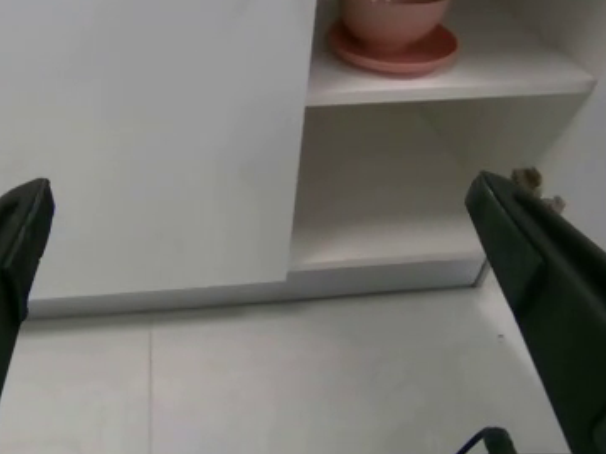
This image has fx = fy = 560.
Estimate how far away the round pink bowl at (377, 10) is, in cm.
67.7
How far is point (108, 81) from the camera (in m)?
0.60
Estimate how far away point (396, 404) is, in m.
0.81
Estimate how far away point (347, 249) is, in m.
0.86
